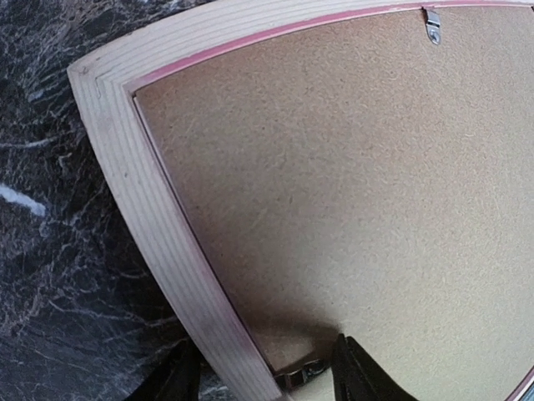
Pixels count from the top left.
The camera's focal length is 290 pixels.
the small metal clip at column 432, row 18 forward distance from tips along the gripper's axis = 0.058 meters.
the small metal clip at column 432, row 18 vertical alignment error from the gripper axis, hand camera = Up: 0.124 meters.
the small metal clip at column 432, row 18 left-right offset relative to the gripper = Right: 0.075 meters.
